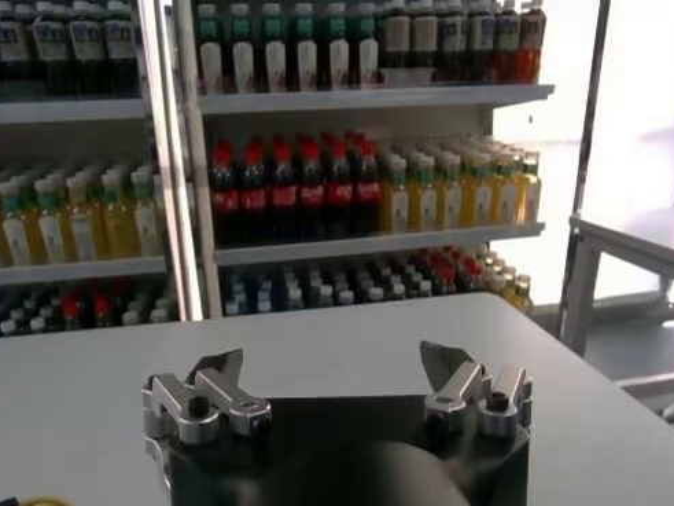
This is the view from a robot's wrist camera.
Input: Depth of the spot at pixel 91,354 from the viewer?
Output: 51.0 cm
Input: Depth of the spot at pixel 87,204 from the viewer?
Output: 104.1 cm
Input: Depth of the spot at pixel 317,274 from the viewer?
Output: 126.7 cm
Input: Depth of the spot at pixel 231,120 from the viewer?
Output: 133.3 cm
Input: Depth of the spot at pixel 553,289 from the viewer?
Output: 200.7 cm
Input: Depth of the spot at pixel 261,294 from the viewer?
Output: 121.0 cm
